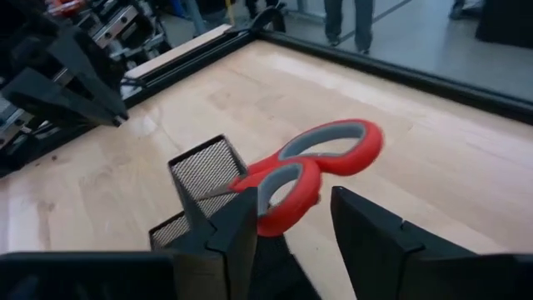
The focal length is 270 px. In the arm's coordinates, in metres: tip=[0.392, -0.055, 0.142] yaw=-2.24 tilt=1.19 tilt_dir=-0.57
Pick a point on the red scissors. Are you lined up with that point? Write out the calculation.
Red scissors: at (289, 166)
Where the gripper would land if it went straight down: (294, 195)
Offset right in the image ≈ -0.002 m
Offset up in the image ≈ 0.022 m
Image right, in the arm's axes = (cos(yaw), sin(yaw)) = (cos(-2.24), sin(-2.24)) = (-0.620, -0.784)
Image up, in the arm's axes = (-sin(yaw), cos(yaw)) = (0.784, -0.620)
Move = offset right · image right + offset up · image up = -0.002 · (-0.620, -0.784) + 0.022 · (0.784, -0.620) = (0.018, -0.012) m
Target = tip + move = (0.392, -0.055) + (0.018, -0.012) = (0.410, -0.067) m
Length of the move = √(0.018² + (-0.012)²) = 0.022 m
Lined up (within 0.02 m)? 0.022 ≥ 0.02, so no
